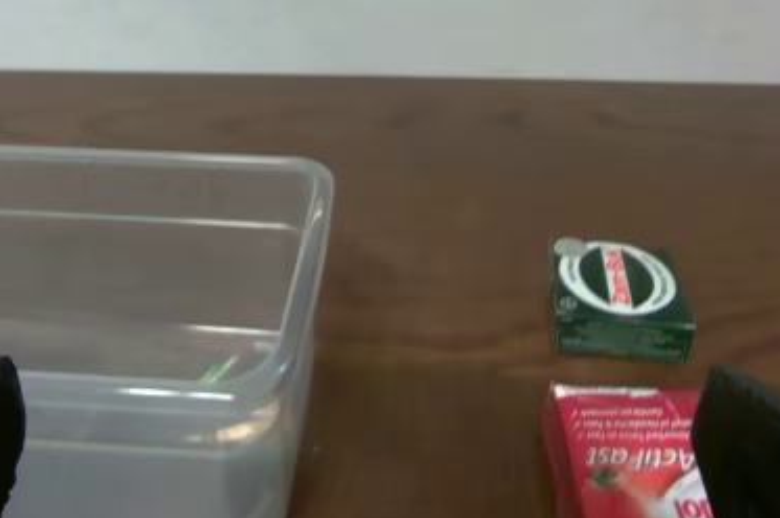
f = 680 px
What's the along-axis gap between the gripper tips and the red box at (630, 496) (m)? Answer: approx. 0.088 meters
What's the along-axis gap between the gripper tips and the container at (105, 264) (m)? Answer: approx. 0.203 meters
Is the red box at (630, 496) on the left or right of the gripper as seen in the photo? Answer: right
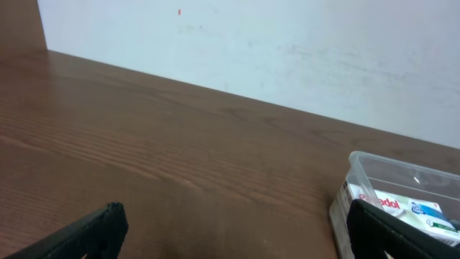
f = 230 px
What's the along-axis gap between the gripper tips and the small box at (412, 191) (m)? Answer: approx. 0.167 meters
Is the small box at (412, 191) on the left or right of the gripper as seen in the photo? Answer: right
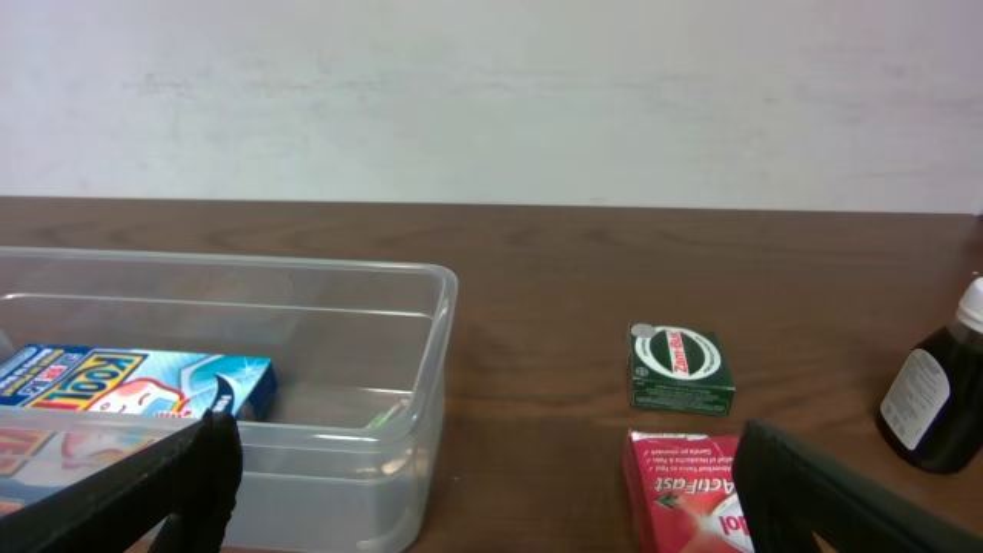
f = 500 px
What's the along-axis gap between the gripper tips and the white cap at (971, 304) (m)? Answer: approx. 0.154 meters
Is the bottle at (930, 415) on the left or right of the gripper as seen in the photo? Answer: right
